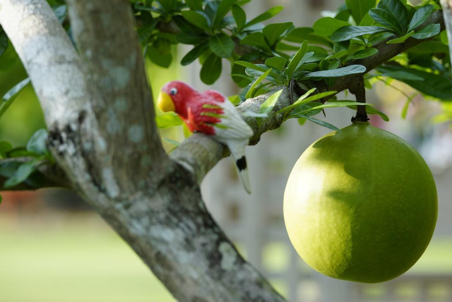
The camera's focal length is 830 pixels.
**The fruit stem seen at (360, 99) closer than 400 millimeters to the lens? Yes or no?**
no

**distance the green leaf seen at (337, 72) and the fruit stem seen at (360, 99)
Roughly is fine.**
Somewhere around 10 centimeters.

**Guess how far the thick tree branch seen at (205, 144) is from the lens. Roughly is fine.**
71 centimeters from the camera.

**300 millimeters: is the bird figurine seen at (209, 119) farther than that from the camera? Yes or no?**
yes

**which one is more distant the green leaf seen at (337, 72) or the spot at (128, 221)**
The green leaf seen at (337, 72) is more distant.

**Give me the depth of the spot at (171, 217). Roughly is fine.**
The spot at (171, 217) sits about 63 centimeters away.

